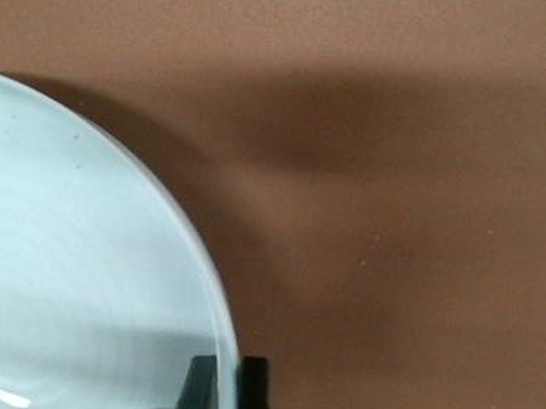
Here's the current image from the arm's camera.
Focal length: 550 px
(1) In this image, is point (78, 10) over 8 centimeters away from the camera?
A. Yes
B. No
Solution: A
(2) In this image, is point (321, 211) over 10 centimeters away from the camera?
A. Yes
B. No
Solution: A
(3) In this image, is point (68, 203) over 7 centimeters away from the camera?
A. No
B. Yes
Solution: B
